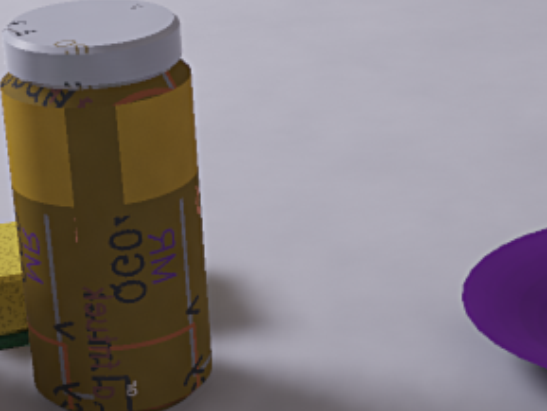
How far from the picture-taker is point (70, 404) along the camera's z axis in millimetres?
677

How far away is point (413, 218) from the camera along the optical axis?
84.3 centimetres

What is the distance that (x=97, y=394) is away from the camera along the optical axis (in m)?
0.672

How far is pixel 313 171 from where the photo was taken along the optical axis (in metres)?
0.904

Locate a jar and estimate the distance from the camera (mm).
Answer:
(106,205), 643 mm

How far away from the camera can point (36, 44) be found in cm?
63.1

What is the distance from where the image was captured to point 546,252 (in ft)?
2.512

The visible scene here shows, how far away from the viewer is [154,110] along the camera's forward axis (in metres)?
0.639
